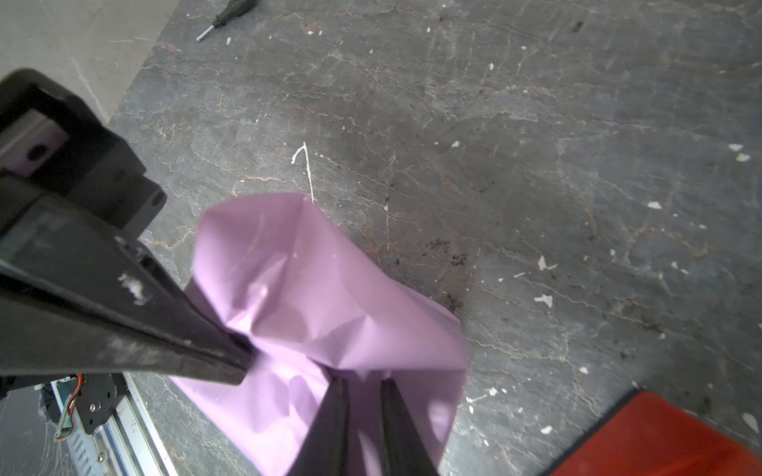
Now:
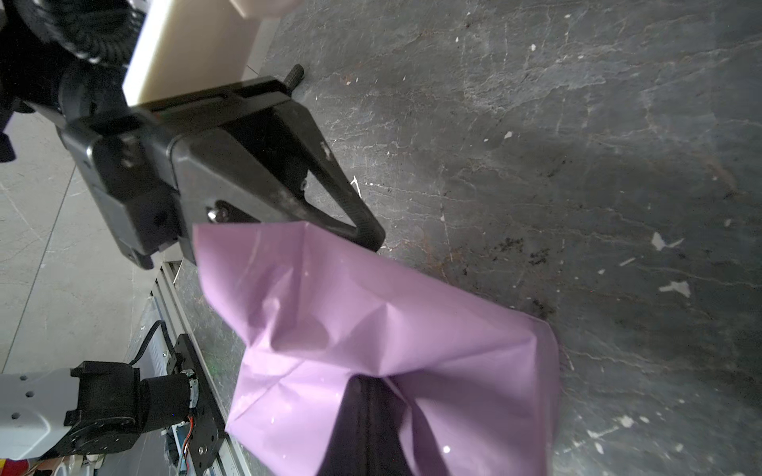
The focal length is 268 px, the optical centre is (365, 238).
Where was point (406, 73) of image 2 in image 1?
[374, 46]
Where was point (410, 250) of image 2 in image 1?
[351, 232]
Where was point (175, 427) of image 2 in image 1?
[56, 383]
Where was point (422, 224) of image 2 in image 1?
[366, 209]
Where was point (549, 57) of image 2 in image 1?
[501, 81]
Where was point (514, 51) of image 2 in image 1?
[475, 63]
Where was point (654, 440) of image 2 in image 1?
[506, 405]
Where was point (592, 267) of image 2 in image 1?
[495, 274]
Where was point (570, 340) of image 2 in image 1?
[468, 330]
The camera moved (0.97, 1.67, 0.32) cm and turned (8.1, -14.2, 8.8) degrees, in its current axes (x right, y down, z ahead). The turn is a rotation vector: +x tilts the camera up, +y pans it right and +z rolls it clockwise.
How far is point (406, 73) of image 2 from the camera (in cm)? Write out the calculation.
In image 1: (374, 46)
Lens distortion: small, but non-square pixels can throw off triangulation
Depth by eye ≈ 28.7 cm
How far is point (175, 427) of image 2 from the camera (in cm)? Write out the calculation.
In image 1: (56, 383)
Lens distortion: small, but non-square pixels can throw off triangulation
Depth by eye ≈ 39.9 cm
